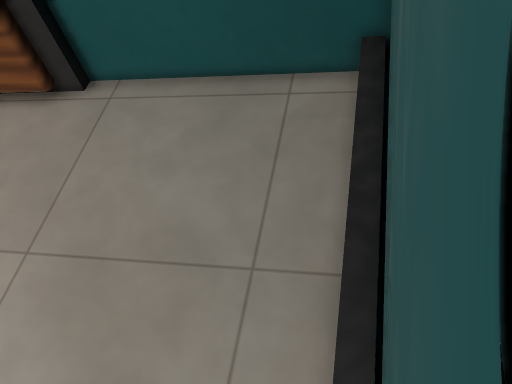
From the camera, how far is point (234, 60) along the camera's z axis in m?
1.146

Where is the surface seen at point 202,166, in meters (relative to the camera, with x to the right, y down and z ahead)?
(-0.112, -0.053, 1.008)

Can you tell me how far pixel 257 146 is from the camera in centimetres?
101.5

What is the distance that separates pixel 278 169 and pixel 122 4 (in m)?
0.522

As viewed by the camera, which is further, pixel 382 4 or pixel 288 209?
pixel 382 4

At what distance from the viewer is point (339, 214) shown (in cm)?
86.8

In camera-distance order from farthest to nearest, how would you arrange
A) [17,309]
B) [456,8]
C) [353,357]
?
[17,309] > [353,357] > [456,8]

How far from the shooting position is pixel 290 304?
30.59 inches

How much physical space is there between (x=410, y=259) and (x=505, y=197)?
68.3cm

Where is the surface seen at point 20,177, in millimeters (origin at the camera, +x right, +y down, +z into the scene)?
(-535, -33, 1095)

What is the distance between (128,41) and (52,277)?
58.7 centimetres

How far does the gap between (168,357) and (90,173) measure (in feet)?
1.581

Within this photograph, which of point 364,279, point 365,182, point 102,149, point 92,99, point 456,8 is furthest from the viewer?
point 92,99

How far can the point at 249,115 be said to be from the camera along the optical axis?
1081 millimetres

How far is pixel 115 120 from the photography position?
3.806 ft

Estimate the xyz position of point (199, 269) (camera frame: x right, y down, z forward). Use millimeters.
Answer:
(-100, 137, 851)

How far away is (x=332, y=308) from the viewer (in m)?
0.759

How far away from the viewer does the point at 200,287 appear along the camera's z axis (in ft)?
2.716

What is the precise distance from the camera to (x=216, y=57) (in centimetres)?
114.8

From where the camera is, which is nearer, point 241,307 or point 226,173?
point 241,307

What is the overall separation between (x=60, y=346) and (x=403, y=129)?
0.827 metres

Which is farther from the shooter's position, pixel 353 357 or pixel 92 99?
pixel 92 99

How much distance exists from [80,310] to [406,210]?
85.0 centimetres
